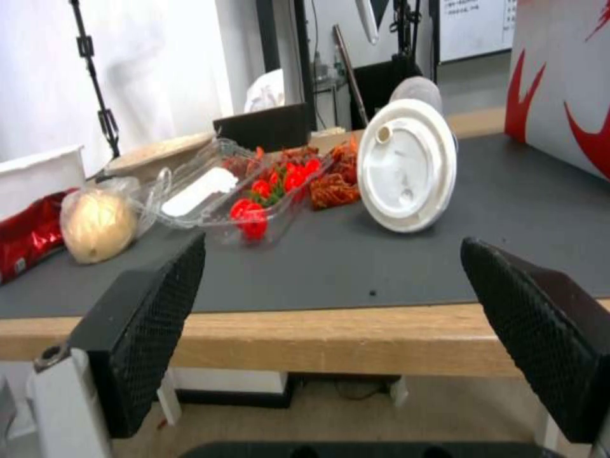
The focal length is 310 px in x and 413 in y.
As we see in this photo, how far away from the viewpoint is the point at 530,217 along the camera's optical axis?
0.278 m

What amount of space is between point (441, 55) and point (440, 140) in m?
2.461

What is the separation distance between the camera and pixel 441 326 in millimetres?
194

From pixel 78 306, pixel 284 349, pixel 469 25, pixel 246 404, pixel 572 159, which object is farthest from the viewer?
pixel 469 25

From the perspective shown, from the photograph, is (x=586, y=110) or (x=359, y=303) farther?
(x=586, y=110)

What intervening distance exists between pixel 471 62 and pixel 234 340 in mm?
2832

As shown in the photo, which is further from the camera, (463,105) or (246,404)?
(463,105)

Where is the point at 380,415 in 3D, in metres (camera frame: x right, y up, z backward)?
(0.261, -0.486, -1.085)

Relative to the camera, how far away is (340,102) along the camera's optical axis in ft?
7.029

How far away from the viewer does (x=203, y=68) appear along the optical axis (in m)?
0.823

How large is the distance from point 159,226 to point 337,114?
1.686m

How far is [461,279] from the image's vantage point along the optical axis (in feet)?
0.736

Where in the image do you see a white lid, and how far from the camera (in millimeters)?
[407,165], 273 millimeters

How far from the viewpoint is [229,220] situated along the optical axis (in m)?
0.334

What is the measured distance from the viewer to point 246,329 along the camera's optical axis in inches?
8.97

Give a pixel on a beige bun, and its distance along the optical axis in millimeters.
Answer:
(96, 222), 366 millimeters

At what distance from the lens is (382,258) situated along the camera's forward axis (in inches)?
10.59

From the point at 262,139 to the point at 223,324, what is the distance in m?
0.585

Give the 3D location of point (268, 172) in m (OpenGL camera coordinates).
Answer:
(-0.056, 0.066, -0.468)
